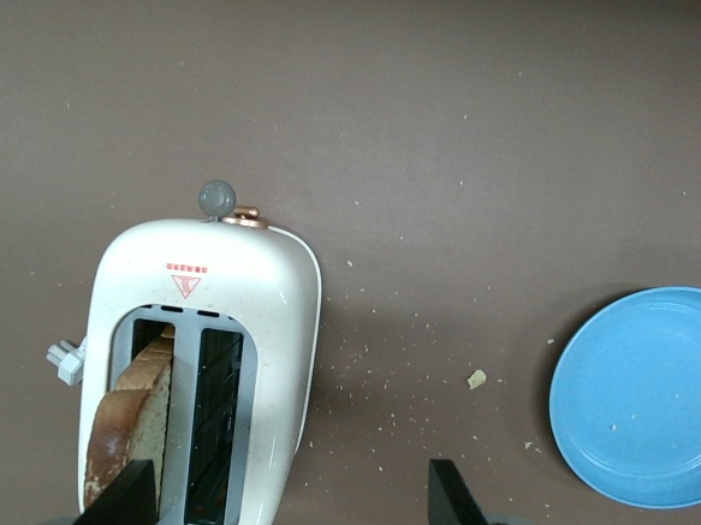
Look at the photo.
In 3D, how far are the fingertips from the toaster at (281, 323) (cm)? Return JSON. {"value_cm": 11.6}
